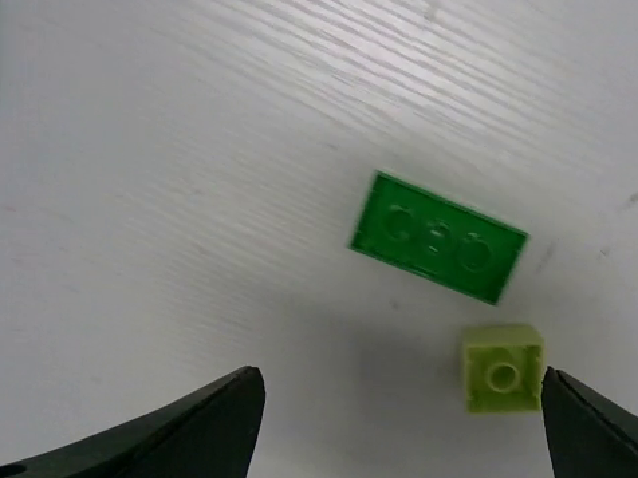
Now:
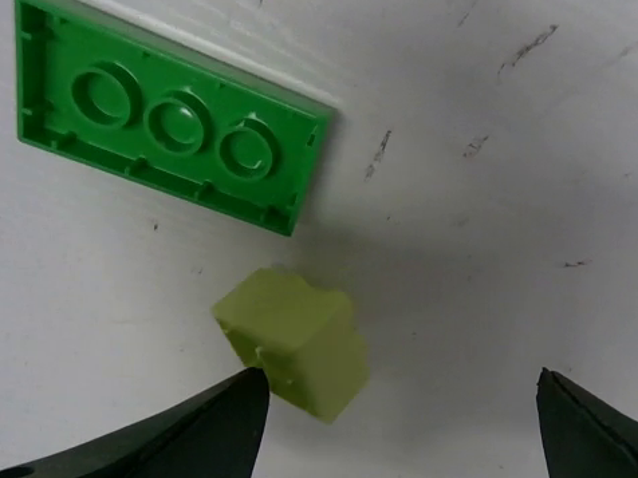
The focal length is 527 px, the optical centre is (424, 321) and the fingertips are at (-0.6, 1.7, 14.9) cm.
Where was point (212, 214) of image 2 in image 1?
[449, 291]
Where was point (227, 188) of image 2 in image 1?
[457, 277]
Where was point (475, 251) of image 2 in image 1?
[602, 319]
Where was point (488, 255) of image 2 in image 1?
[610, 321]
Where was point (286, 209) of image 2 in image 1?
[490, 288]
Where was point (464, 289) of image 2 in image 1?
[594, 346]
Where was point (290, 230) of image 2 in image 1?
[494, 302]
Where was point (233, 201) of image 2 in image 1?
[460, 285]
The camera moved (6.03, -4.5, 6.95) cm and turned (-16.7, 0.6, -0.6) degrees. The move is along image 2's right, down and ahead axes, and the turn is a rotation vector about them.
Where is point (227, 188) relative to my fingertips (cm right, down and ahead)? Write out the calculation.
Match in image 1: (457, 277)
Lens distortion: small
Without the rotation = (457, 277) rotated by (16.7, -0.6, 0.6) degrees = (455, 114)
Shift in x = 455 - 227 = 228 px
Pixels from centre = 455 - 424 = 31 px
Depth = (focal length × move right - pixels from centre × move ahead) / shift = (527 × 6.03 - 31 × 6.95) / 228 = (3177.81 - 215.45) / 228 = 2962.36 / 228 = 13.0 cm
Right of the camera = (x - centre x) × depth / focal length = (227 - 424) × 13.0 / 527 = -4.9 cm
Down from the camera = (y - centre y) × depth / focal length = (188 - 321) × 13.0 / 527 = -3.3 cm
Offset = (right, down, depth) - fingertips = (-4.9, -3.3, 13.0) - (-0.6, 1.7, 14.9) = (-4.3, -5.0, -1.9) cm
Between the fingers? no
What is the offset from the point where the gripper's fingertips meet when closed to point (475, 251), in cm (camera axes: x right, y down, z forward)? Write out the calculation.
Match in image 1: (602, 319)
Lens distortion: small
Without the rotation = (602, 319) rotated by (16.7, -0.6, 0.6) degrees = (604, 163)
Shift in x = 604 - 475 = 129 px
Pixels from centre = 604 - 424 = 180 px
Depth = (focal length × move right - pixels from centre × move ahead) / shift = (527 × 6.03 - 180 × 6.95) / 129 = (3177.81 - 1251) / 129 = 1926.81 / 129 = 14.9 cm
Right of the camera = (x - centre x) × depth / focal length = (475 - 424) × 14.9 / 527 = 1.4 cm
Down from the camera = (y - centre y) × depth / focal length = (251 - 321) × 14.9 / 527 = -2.0 cm
Offset = (right, down, depth) - fingertips = (1.4, -2.0, 14.9) - (-0.6, 1.7, 14.9) = (2.0, -3.7, 0.0) cm
Between the fingers? no
